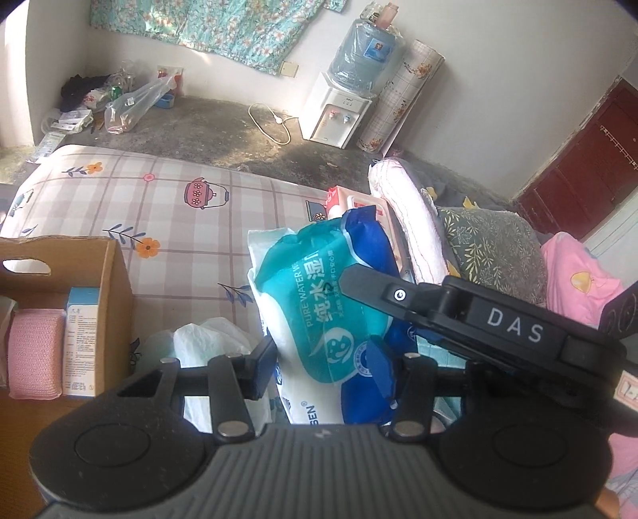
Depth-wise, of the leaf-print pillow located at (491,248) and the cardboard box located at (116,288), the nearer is the cardboard box.
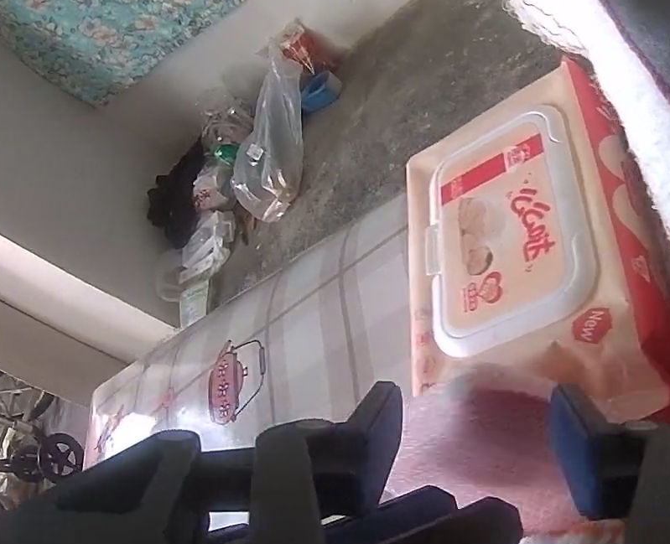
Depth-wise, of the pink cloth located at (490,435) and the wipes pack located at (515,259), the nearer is the pink cloth.
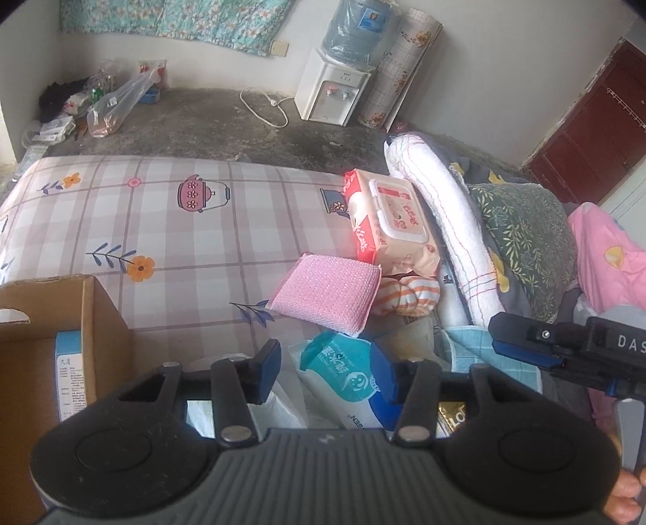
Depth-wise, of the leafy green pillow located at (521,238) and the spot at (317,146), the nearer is the leafy green pillow located at (521,238).
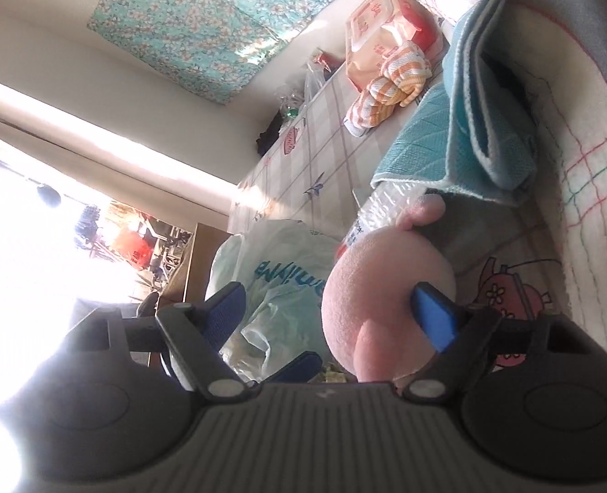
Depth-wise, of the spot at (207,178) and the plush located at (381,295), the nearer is the plush located at (381,295).
